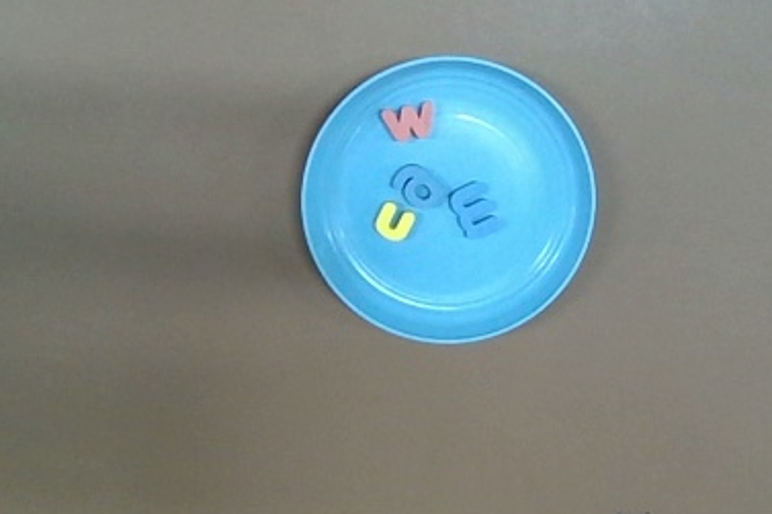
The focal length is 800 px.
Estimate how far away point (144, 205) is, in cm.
55.6
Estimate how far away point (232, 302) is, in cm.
57.6
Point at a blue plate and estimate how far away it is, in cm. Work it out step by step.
Pixel: (447, 195)
Edge pixels: (302, 200), (594, 200)
Apparent size = 594 - 302 = 292 px
True size: about 19.7 cm
Depth = focal length * true size / apparent size = 800 * 19.7 / 292 = 54.0 cm
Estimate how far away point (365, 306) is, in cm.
55.5
